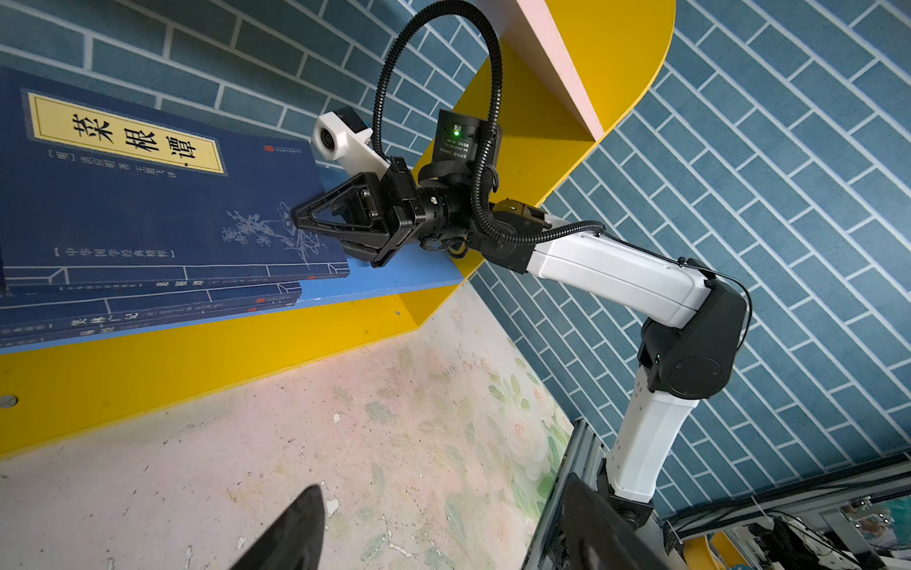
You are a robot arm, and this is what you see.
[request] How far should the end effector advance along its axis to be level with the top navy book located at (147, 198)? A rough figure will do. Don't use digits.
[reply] Fifteen centimetres
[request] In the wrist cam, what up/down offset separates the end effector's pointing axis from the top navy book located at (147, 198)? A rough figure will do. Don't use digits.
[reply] Up by six centimetres
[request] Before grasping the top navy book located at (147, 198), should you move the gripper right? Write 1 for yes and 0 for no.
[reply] 0
